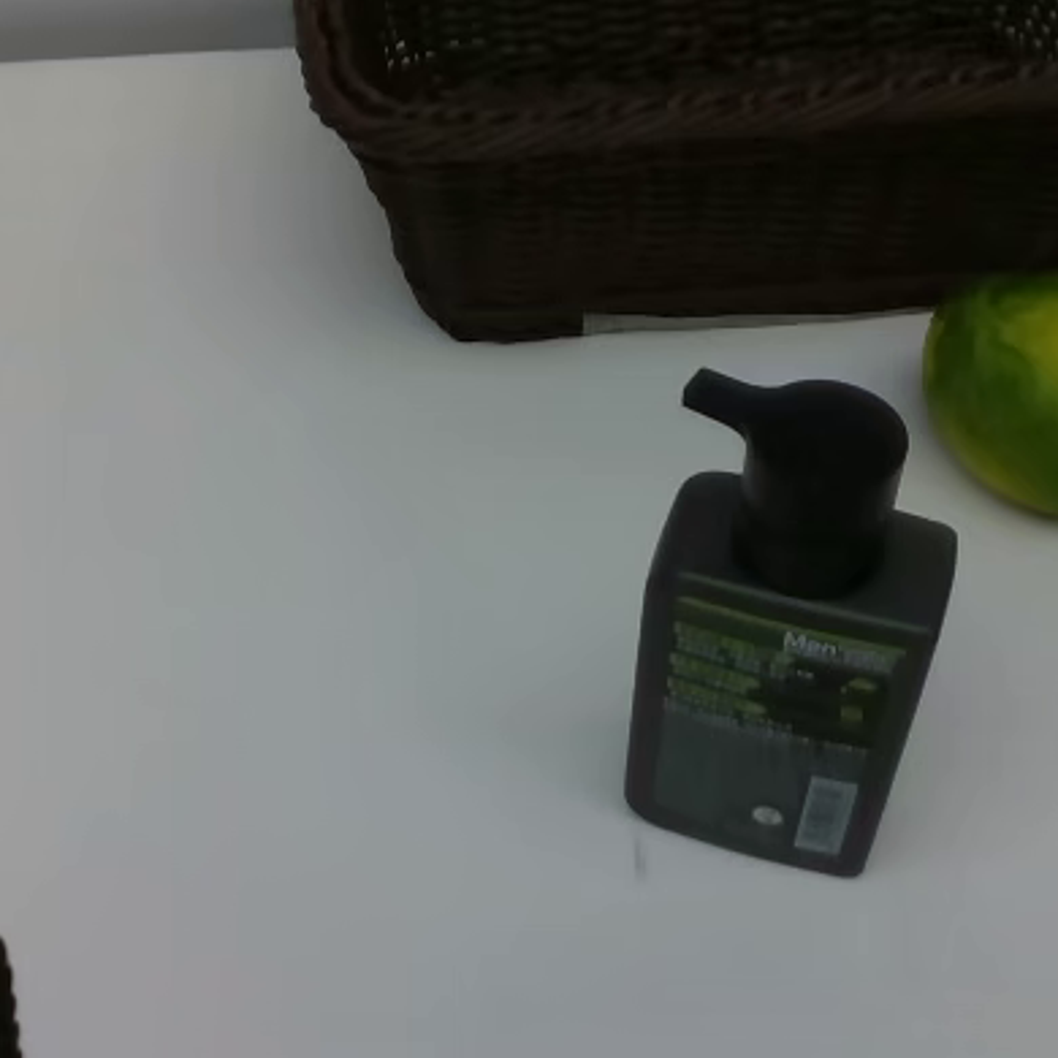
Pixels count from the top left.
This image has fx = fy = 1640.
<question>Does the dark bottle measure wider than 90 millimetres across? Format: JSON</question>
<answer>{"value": false}</answer>
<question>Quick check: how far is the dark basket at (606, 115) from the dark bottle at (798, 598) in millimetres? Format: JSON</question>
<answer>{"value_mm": 175}</answer>
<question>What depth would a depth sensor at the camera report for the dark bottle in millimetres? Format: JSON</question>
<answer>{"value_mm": 347}</answer>
